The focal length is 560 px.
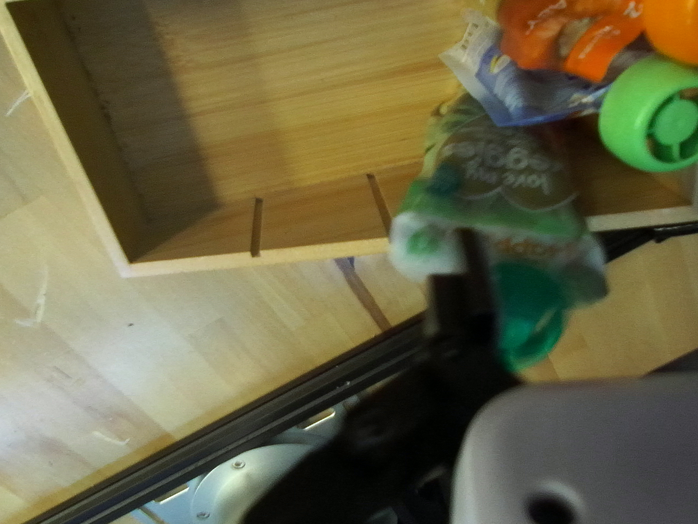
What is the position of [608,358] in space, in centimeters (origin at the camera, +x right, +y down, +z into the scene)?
(19.4, 7.2, 40.8)

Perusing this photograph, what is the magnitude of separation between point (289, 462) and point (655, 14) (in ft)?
1.15

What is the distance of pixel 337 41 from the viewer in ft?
0.88

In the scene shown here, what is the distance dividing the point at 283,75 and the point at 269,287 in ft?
0.42

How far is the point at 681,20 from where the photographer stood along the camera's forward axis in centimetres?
13.1

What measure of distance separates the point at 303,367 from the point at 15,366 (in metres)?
0.17

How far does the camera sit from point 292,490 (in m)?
0.10

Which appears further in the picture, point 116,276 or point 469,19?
point 116,276

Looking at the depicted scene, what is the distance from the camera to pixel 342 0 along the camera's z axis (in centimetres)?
26.0

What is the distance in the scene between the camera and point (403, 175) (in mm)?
292

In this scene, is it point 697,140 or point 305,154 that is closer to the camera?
point 697,140

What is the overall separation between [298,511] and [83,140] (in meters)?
0.21

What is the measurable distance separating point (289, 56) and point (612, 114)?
16.0 centimetres

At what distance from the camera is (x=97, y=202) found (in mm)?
249

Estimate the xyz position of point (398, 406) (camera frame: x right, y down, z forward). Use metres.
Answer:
(0.010, 0.028, 0.110)

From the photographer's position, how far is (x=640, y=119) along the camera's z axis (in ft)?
0.52

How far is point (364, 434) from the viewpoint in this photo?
0.10 m

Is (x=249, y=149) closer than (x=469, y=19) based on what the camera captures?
No

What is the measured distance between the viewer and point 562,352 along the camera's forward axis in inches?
15.75

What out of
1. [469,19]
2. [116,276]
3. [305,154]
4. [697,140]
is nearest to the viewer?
[697,140]

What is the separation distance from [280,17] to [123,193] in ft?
0.37

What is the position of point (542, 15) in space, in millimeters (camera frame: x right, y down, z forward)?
(64, -81, 179)

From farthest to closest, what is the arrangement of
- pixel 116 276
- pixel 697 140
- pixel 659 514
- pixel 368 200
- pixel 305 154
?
pixel 116 276 > pixel 305 154 > pixel 368 200 > pixel 697 140 > pixel 659 514
